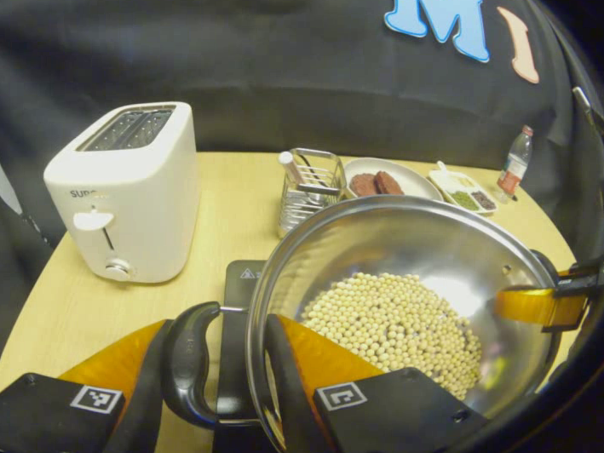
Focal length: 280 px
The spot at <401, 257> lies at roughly 272 millimetres from the camera.
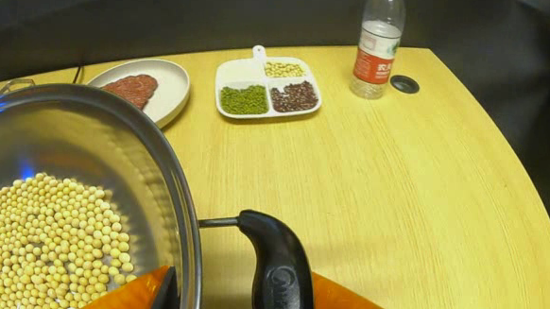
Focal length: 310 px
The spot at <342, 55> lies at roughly 580 millimetres from the camera.
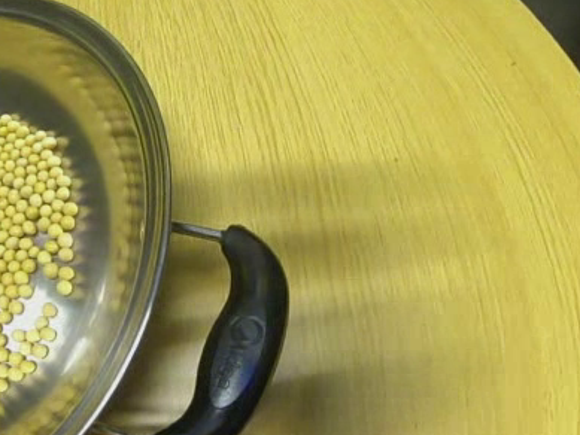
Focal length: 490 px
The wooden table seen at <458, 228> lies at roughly 244 millimetres from the camera.
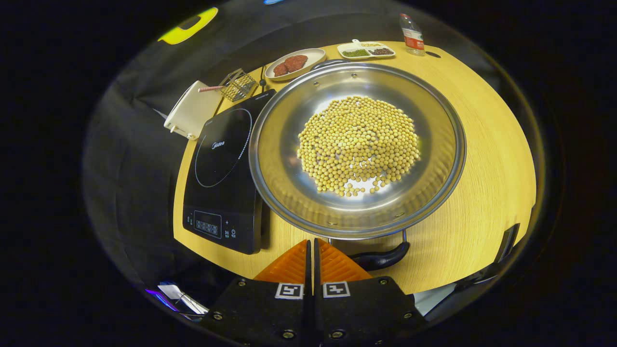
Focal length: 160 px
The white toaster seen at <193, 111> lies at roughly 348 millimetres from the camera.
